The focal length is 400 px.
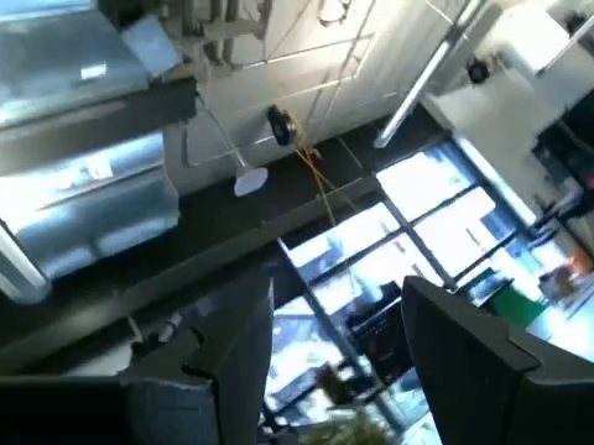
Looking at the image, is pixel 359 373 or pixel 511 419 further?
pixel 359 373

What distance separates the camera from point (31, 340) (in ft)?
8.507

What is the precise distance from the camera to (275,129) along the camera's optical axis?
3060 mm

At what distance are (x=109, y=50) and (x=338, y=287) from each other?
2210mm

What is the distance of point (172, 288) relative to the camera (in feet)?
10.002

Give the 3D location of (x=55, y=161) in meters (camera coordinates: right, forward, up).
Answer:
(-1.162, 1.929, 0.294)

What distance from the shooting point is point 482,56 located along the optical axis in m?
3.559

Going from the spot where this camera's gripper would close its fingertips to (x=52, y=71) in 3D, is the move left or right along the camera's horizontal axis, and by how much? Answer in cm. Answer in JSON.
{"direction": "left", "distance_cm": 102.8}

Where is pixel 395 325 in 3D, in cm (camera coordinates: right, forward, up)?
(63.6, 256.3, -66.7)

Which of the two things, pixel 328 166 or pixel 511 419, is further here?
pixel 328 166

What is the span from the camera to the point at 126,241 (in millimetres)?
2808

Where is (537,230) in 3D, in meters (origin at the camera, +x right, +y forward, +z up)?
(2.126, 3.471, -0.072)

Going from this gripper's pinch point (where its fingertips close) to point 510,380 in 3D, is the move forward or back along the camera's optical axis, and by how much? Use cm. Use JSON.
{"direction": "back", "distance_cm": 4.9}

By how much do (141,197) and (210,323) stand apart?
2.708m

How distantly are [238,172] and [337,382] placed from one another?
1724 millimetres

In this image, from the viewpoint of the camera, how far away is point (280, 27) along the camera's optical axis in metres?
2.415

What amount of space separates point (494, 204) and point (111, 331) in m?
3.397

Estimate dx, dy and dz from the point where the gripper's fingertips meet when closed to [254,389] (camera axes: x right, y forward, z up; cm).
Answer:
(-2.1, -2.9, -1.4)

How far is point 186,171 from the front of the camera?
2946 millimetres

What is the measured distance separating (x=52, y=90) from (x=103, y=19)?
37.5 cm

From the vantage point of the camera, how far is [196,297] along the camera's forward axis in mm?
3052

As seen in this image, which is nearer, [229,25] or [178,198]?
[229,25]

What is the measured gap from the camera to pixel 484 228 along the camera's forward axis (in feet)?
11.670

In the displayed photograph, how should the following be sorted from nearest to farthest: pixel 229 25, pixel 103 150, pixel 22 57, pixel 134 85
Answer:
pixel 22 57
pixel 134 85
pixel 103 150
pixel 229 25

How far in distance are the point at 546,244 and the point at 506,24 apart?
77.69 inches

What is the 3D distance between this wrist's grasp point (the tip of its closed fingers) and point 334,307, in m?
3.048

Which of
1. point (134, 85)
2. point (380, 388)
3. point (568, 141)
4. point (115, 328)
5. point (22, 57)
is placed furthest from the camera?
point (568, 141)
